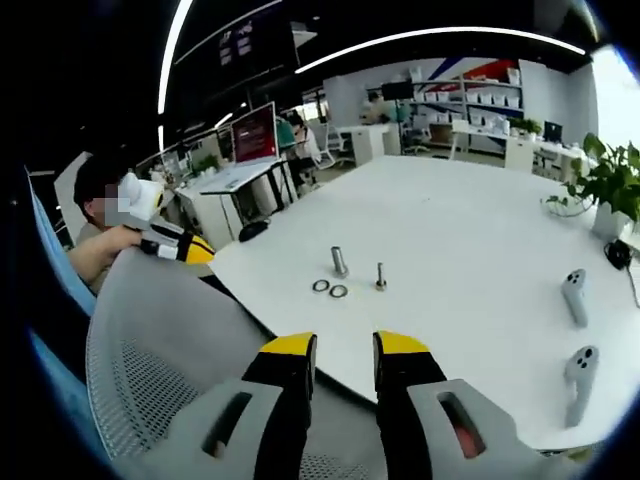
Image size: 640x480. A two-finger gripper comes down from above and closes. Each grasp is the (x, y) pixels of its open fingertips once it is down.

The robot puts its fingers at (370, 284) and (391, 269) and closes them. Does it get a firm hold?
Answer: Yes

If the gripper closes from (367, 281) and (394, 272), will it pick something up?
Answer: Yes

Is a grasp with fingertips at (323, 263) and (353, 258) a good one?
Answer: Yes

